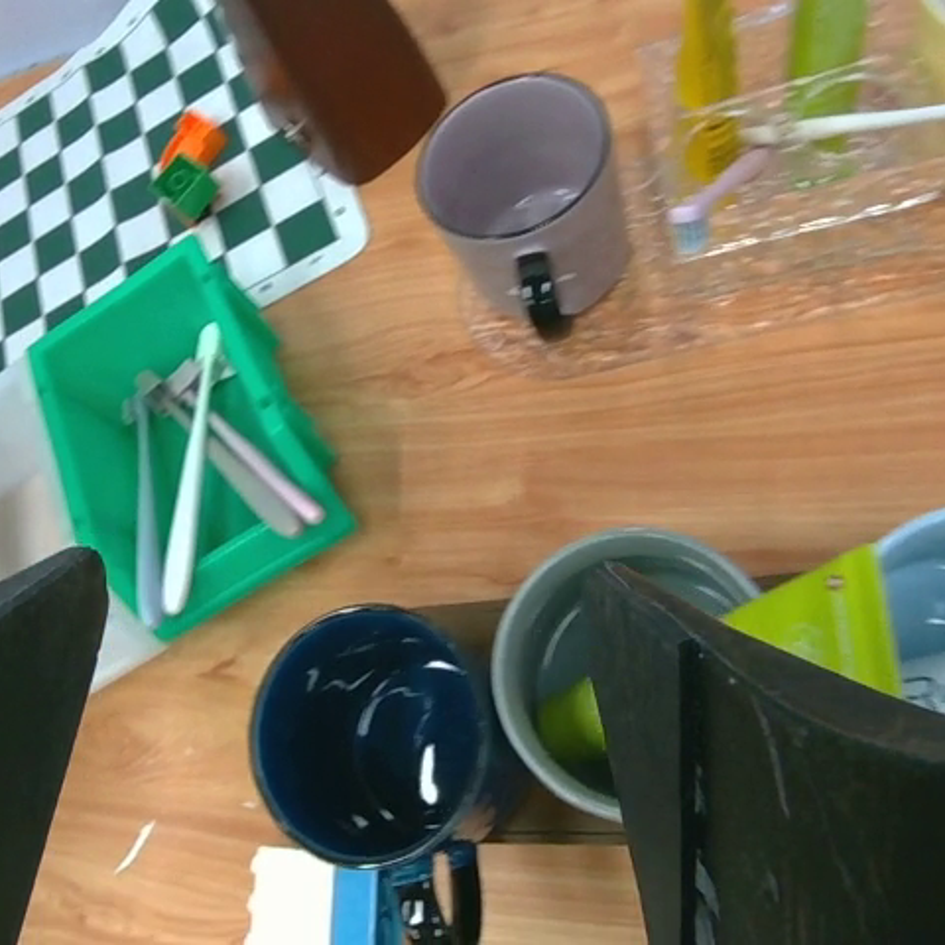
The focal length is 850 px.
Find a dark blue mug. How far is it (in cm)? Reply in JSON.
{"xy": [378, 749], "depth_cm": 35.5}
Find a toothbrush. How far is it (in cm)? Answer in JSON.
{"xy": [188, 503], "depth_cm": 43.6}
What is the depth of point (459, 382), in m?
0.453
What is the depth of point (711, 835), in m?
0.091
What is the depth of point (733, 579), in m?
0.264
